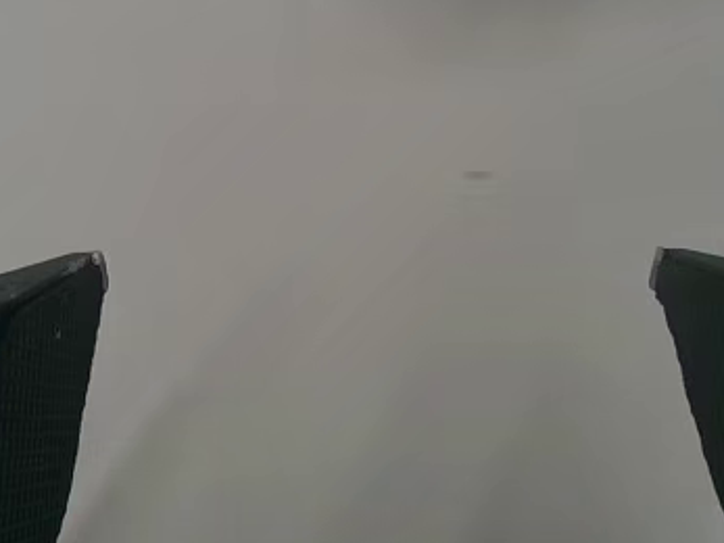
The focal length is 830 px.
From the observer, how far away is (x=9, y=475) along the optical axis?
0.07 m

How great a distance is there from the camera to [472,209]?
0.687 feet

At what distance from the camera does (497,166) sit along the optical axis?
0.22 m

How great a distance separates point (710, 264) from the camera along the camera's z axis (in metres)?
0.10
